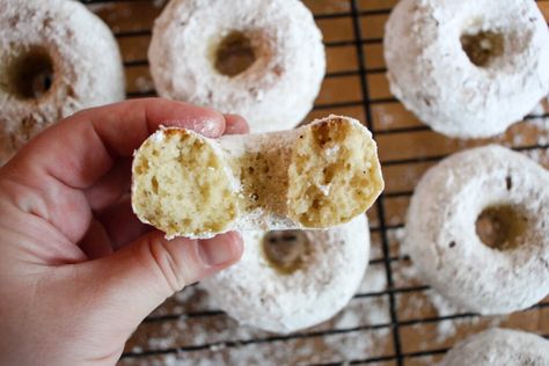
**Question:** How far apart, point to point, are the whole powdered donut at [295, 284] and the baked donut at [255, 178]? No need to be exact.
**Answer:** 11 cm

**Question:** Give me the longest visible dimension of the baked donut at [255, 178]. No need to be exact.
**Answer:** 8 cm

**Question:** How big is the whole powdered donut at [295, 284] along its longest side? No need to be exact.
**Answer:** 7 cm

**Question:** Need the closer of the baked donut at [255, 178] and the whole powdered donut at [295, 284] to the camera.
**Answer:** the baked donut

